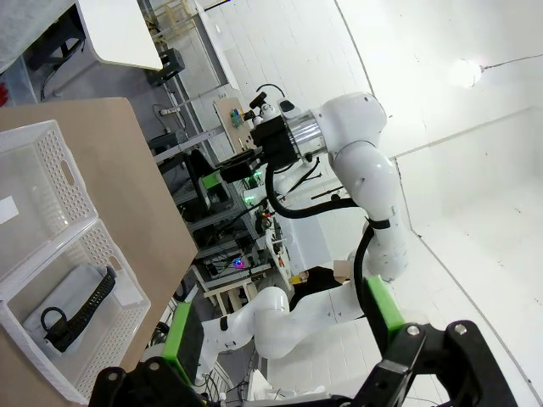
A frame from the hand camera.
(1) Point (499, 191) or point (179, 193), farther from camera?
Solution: point (499, 191)
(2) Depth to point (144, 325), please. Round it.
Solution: approx. 0.6 m
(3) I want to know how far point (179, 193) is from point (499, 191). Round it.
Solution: approx. 4.8 m
